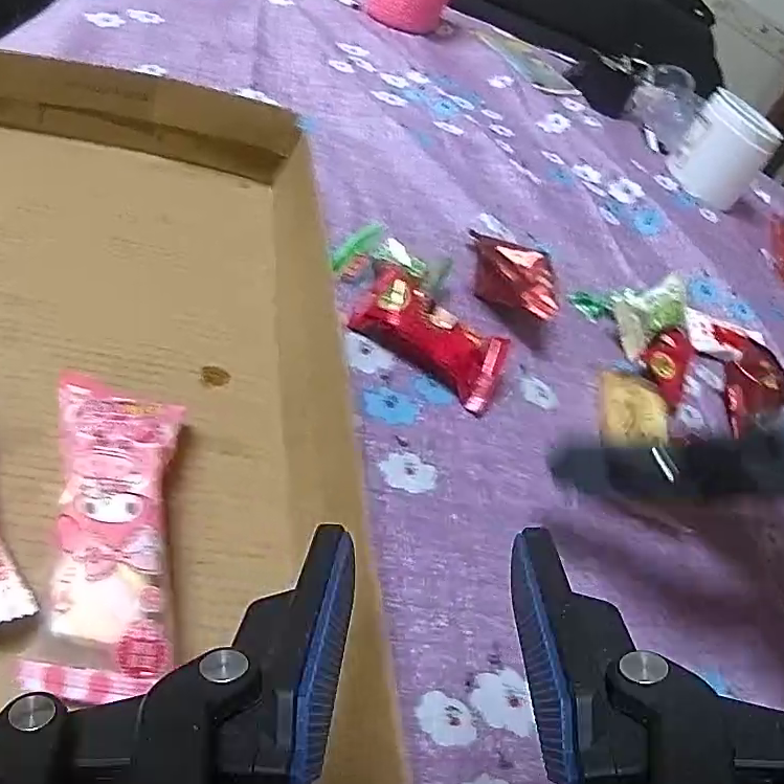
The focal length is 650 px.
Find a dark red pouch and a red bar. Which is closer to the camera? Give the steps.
Dark red pouch: pixel (513, 271), depth: about 30.3 cm
Red bar: pixel (429, 339), depth: about 26.3 cm
Comparison: 26.3 < 30.3
Answer: red bar
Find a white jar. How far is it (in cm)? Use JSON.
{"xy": [728, 146], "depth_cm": 55.8}
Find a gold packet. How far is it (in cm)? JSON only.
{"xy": [633, 407], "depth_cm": 30.4}
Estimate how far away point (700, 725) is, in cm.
6.7
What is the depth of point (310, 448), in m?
0.20
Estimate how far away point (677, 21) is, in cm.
145.5
